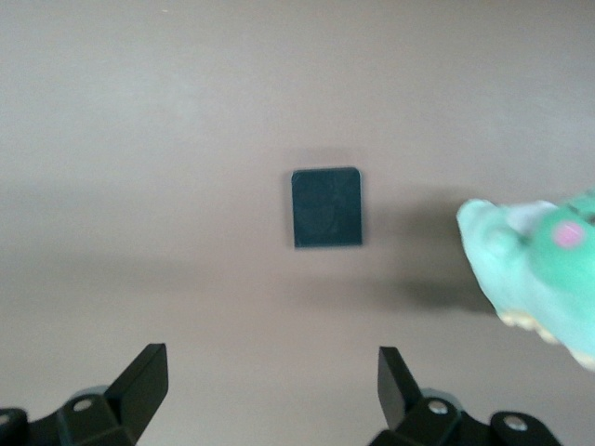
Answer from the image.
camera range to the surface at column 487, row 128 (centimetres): 37
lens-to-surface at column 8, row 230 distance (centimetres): 41
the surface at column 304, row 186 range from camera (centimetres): 38
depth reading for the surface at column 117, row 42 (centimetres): 37
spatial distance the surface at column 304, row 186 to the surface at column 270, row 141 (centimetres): 6
